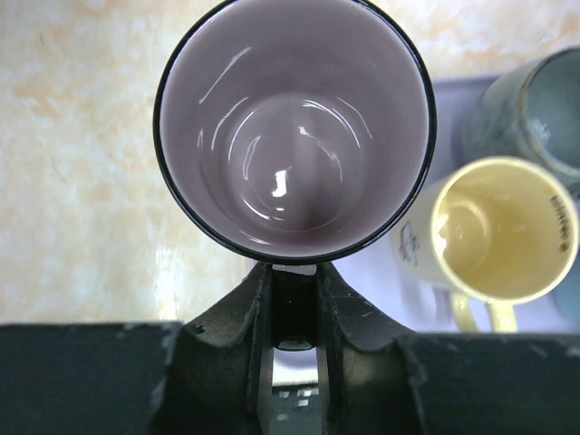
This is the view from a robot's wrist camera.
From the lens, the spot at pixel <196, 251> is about twenty-nine centimetres away.
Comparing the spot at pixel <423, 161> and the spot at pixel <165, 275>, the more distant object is the spot at pixel <165, 275>.
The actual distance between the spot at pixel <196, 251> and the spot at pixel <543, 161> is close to twenty-five centimetres.
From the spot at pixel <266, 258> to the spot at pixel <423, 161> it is five centimetres.
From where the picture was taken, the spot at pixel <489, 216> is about twenty-six centimetres away.
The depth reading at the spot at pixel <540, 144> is twenty centimetres.
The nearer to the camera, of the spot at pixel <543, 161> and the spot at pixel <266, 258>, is the spot at pixel <266, 258>.
